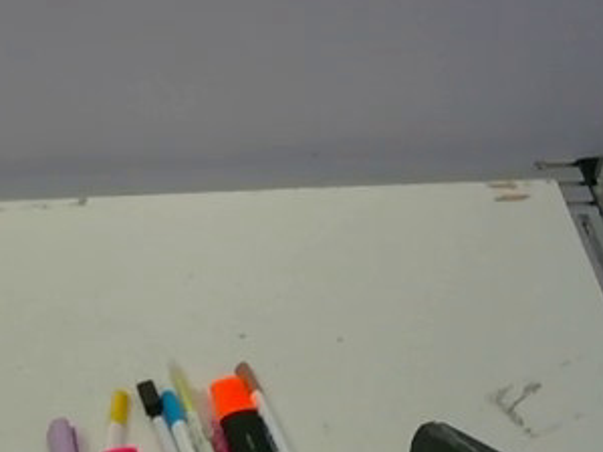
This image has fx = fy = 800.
<question>What's the depth of the spot at pixel (67, 128) in this frame in centimetres? Roughly is fine. Leave out the unit.</question>
<answer>75</answer>
<question>Is the spot at pixel (273, 19) more than 120 cm from where the picture was taken? (Y/N)</question>
<answer>N</answer>
<question>In this picture, how far from the camera is the spot at pixel (345, 297) in centimetres? Roughly is fine. Leave out the unit.</question>
<answer>66</answer>
<question>What distance is the spot at pixel (362, 182) from the camera at in centimetres? Roughly is fine. Leave out the unit.</question>
<answer>80</answer>
<question>Tell me the distance from the camera to the spot at pixel (267, 422). Answer in centimetres. Roughly is fine. Leave out the unit.</question>
<answer>55</answer>
<question>Find the distance between the spot at pixel (507, 442) and the camera. Answer in centimetres. Roughly is fine. Leave out the unit.</question>
<answer>55</answer>
<question>Please estimate how far the spot at pixel (67, 128) lies from the spot at pixel (267, 422). Answer in centimetres. Roughly is fine. Leave out the unit.</question>
<answer>37</answer>
